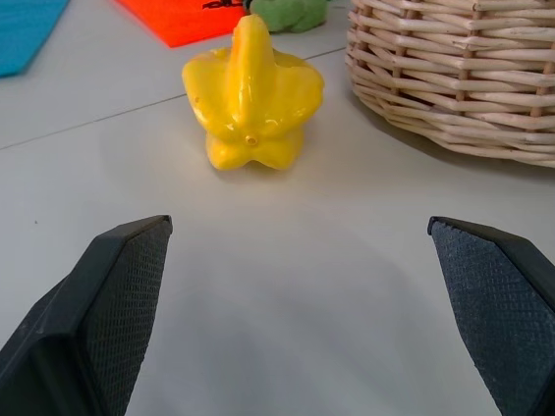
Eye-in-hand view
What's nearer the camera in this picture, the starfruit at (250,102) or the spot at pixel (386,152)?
The starfruit at (250,102), by the look of it.
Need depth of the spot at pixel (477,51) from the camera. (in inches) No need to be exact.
Roughly 7 in from the viewpoint.
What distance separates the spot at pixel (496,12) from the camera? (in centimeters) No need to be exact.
Its depth is about 16 cm.
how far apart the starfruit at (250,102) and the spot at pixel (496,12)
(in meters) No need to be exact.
My estimate is 0.11 m.
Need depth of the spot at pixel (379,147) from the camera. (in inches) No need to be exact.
Roughly 8 in.
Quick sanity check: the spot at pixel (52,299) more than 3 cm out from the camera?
yep
